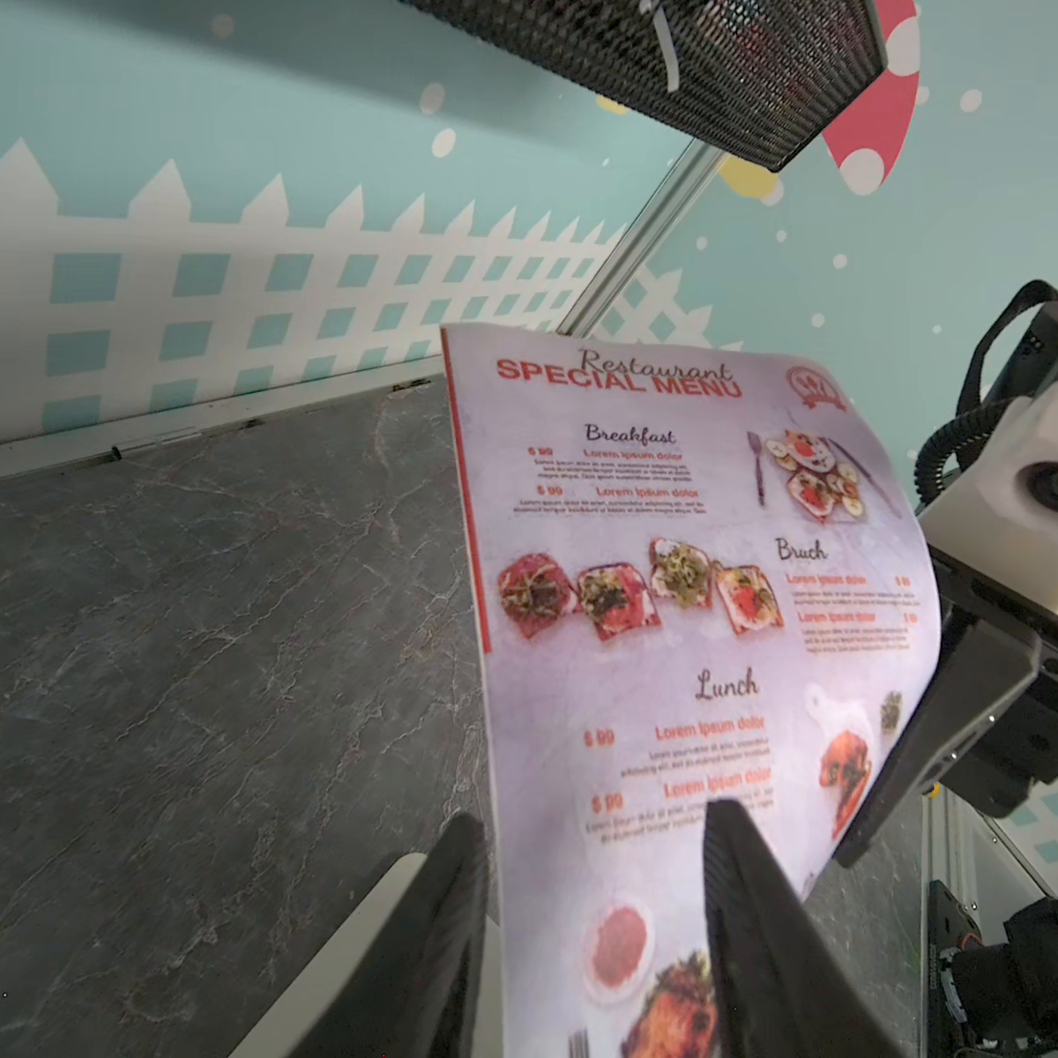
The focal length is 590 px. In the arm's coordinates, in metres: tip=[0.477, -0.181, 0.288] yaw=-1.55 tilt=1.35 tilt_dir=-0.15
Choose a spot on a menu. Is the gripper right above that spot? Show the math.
Menu: pixel (704, 582)
Where the gripper would land: (546, 874)
Gap right in the picture ~ 0.022 m
Gap up in the picture ~ 0.055 m
Picture right, in the arm's axes = (cos(yaw), sin(yaw)) = (cos(-1.55), sin(-1.55)) = (0.021, -1.000)
Picture up, in the arm's axes = (-sin(yaw), cos(yaw)) = (1.000, 0.021)
Move = gap right * picture right + gap up * picture up = 0.022 * (0.021, -1.000) + 0.055 * (1.000, 0.021) = (0.055, -0.021) m
Target = tip + move = (0.477, -0.181) + (0.055, -0.021) = (0.532, -0.202) m
Distance to move = sqrt(0.055**2 + (-0.021)**2) = 0.059 m
Lined up (within 0.02 m)? 0.059 >= 0.02, so no
